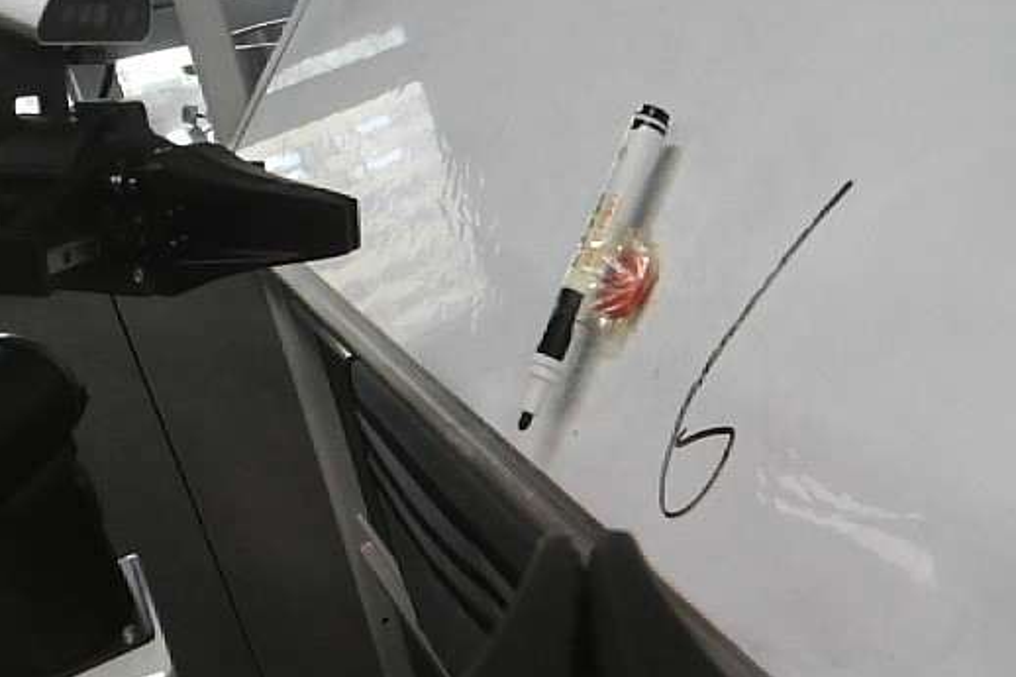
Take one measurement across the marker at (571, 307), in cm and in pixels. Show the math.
True span ≈ 13.5 cm
Opposite edges: (520, 426), (657, 109)
Span in pixels = √((657 - 520)² + (426 - 109)²) = 345 px
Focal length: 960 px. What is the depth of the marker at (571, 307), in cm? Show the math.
Depth = focal length × true span / span in pixels = 960 × 13.5 / 345 = 37.6 cm
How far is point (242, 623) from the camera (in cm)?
120.9
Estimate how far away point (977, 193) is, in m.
0.280
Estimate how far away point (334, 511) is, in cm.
114.9
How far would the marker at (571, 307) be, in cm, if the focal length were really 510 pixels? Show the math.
Depth = focal length × true span / span in pixels = 510 × 13.5 / 345 = 20.0 cm
